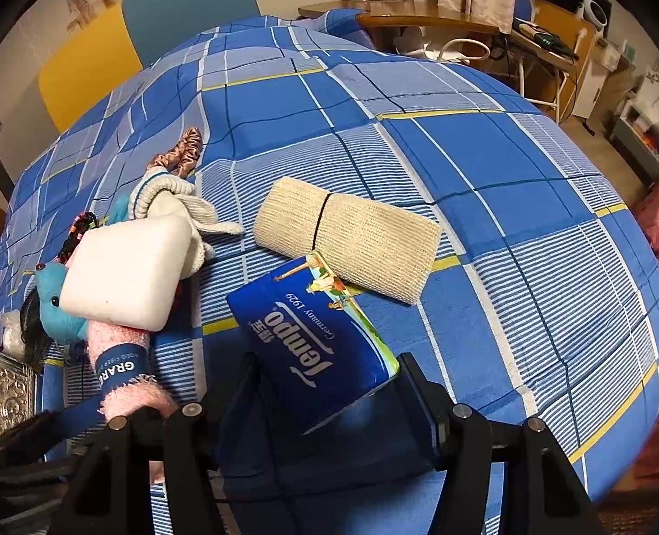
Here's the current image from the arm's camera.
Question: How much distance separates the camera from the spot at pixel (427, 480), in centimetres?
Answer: 10

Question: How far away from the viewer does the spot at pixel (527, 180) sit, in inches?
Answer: 7

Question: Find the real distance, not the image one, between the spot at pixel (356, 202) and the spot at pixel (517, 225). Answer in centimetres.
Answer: 12

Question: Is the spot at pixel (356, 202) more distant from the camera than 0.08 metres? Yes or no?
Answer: yes

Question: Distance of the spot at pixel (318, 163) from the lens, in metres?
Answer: 0.20

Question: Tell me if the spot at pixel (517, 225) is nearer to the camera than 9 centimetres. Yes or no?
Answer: no

